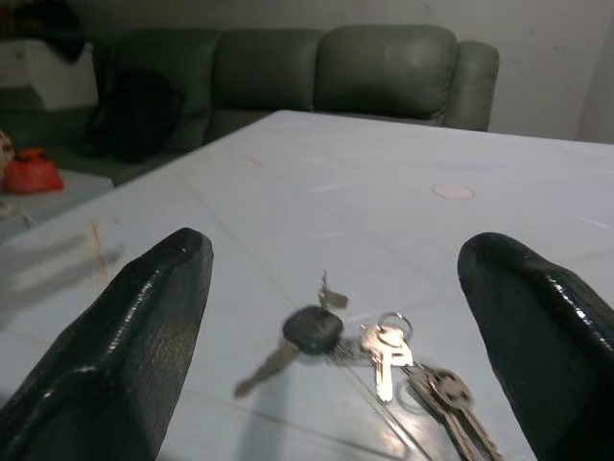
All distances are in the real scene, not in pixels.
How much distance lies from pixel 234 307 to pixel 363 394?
4.06 inches

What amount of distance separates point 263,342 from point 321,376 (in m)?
0.04

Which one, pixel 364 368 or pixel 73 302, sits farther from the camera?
pixel 73 302

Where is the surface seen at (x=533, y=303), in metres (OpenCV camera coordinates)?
(0.043, 0.015, 0.071)

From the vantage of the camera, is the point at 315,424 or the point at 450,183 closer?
the point at 315,424

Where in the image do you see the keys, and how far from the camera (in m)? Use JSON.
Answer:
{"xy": [371, 348], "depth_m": 0.226}

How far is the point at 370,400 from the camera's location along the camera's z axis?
7.69 inches

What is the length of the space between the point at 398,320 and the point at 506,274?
0.18 metres

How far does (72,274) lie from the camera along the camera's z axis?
0.969 ft

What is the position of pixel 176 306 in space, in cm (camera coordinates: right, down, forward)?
(-2.4, 1.6, 7.4)

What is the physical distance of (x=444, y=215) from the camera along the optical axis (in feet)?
1.33

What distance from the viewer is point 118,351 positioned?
0.190 ft

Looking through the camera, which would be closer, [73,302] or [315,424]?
[315,424]

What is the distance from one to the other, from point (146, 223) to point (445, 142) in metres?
0.64

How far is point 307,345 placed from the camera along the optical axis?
22.4cm

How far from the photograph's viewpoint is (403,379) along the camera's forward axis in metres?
0.21

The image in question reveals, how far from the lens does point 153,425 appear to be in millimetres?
66

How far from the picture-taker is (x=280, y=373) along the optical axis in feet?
0.69
